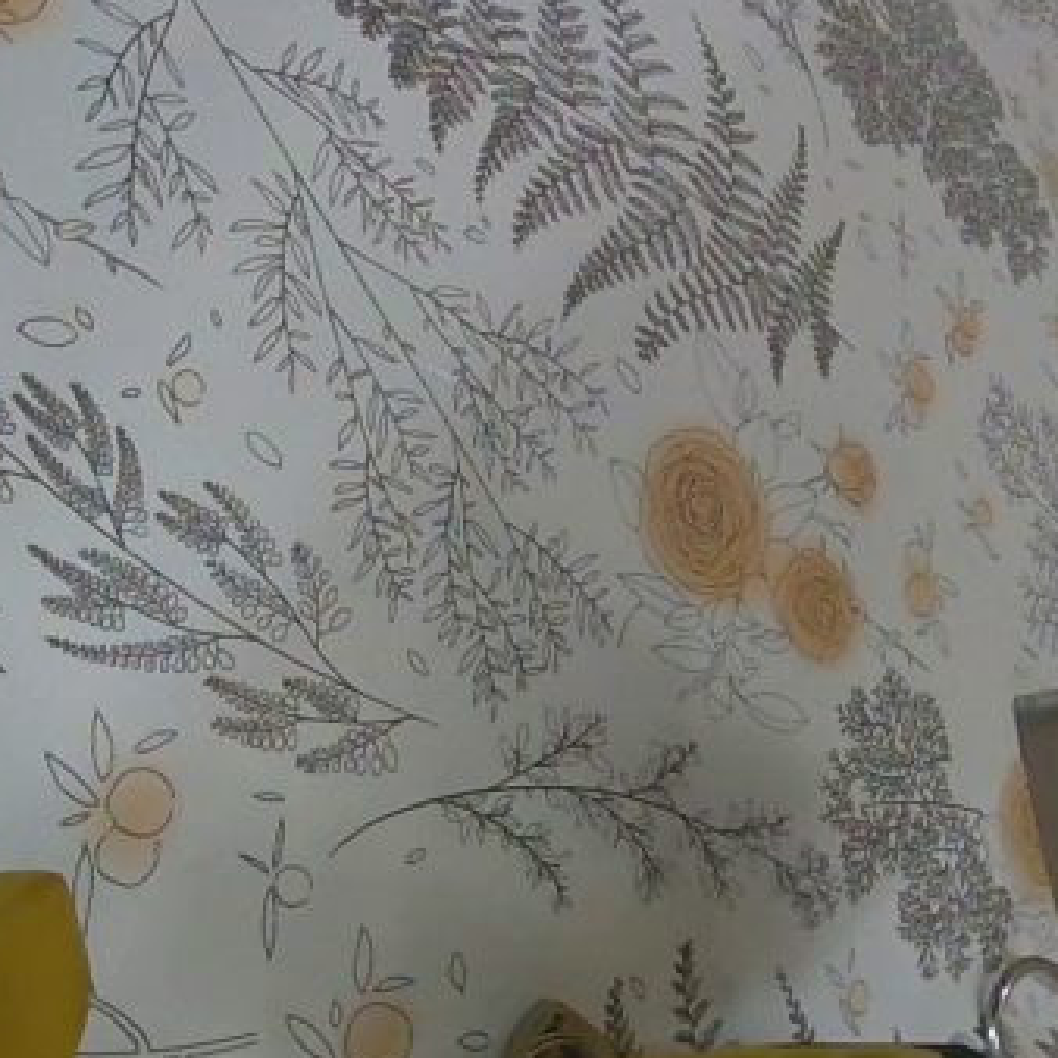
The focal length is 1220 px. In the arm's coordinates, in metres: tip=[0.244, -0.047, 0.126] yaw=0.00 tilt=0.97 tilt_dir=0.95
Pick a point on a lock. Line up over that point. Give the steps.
Lock: pixel (549, 1050)
Where the gripper would land: (85, 879)
Offset right in the image ≈ 0.086 m
Offset up in the image ≈ -0.032 m
Image right, in the arm's axes = (cos(yaw), sin(yaw)) = (cos(0.00), sin(0.00)) = (1.000, 0.000)
Image up, in the arm's axes = (-sin(yaw), cos(yaw)) = (0.000, 1.000)
Move = offset right · image right + offset up · image up = 0.086 · (1.000, 0.000) + (-0.032) · (0.000, 1.000) = (0.086, -0.032) m
New position = tip + move = (0.244, -0.047) + (0.086, -0.032) = (0.330, -0.079) m
Length of the move = √(0.086² + (-0.032)²) = 0.092 m
Already lined up (within 0.02 m)? 0.092 ≥ 0.02, so no
